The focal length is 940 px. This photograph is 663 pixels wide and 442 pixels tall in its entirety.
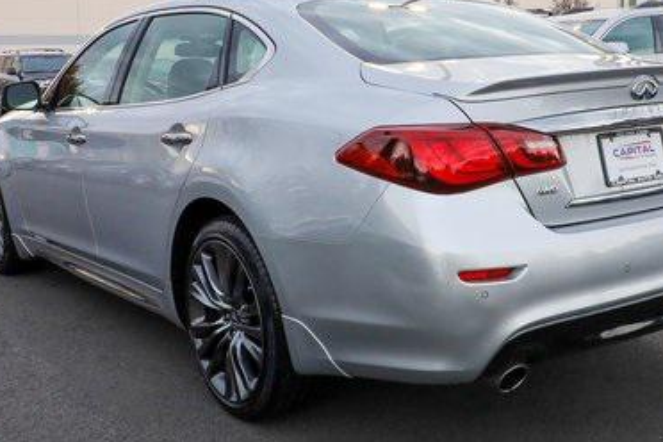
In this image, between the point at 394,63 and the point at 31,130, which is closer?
the point at 394,63

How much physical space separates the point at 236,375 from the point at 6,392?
110cm

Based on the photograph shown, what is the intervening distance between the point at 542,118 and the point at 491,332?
68cm

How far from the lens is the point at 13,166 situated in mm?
5587

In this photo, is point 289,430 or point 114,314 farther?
point 114,314

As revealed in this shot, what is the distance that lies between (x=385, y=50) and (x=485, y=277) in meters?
1.08

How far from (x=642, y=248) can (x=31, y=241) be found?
12.2 ft

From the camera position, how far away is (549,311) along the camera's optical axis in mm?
2809

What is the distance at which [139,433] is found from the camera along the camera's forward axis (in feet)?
11.9

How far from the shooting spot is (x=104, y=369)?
14.2 ft

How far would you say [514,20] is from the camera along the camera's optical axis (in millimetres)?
4146

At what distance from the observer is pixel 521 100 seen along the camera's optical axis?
113 inches

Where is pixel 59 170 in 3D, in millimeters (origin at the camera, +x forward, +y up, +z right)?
(4896, 261, -1372)

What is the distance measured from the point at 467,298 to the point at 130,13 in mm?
2710

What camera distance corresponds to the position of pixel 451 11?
4073 millimetres

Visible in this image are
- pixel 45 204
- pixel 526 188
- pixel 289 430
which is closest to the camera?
pixel 526 188

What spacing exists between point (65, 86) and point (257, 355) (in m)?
2.35

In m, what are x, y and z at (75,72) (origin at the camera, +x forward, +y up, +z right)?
(5.13, 0.80, -1.36)

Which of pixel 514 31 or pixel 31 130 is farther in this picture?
pixel 31 130

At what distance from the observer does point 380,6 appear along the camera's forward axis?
3.94 meters

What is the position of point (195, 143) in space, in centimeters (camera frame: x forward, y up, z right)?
(367, 30, -52)

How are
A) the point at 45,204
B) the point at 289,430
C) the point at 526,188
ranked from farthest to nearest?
the point at 45,204 → the point at 289,430 → the point at 526,188

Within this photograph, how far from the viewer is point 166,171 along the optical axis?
384cm
